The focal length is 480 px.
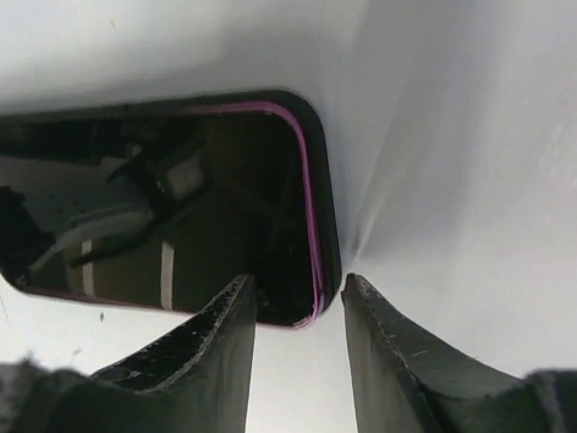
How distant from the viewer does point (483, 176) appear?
5.33 inches

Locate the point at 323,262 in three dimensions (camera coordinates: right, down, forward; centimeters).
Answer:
(1.1, 1.5, 15.8)

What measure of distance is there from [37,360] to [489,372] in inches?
9.24

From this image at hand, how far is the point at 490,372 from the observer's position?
0.073 meters

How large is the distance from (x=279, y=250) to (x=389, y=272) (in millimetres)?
37

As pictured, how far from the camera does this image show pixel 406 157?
0.142 metres

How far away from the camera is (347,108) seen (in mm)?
143

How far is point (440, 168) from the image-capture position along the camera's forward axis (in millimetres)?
139

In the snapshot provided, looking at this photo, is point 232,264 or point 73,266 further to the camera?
point 73,266

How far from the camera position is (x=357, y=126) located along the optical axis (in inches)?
5.67

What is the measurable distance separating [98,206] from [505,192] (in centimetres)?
14.1

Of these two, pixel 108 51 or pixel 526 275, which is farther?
pixel 108 51

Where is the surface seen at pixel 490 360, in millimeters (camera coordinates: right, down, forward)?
(66, 47, 154)

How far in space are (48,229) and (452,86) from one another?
16.1 centimetres

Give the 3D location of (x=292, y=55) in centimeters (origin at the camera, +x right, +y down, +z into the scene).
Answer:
(0.1, -4.8, 14.4)

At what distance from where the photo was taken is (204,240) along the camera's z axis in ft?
0.562

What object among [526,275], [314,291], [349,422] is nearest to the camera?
[526,275]

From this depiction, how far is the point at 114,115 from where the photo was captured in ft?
0.546

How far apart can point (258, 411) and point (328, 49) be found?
0.479ft

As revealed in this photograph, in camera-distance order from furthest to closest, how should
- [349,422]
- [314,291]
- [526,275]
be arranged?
1. [349,422]
2. [314,291]
3. [526,275]

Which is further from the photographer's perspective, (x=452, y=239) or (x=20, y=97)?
(x=20, y=97)

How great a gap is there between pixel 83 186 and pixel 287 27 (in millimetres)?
96

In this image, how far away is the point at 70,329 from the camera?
0.225m
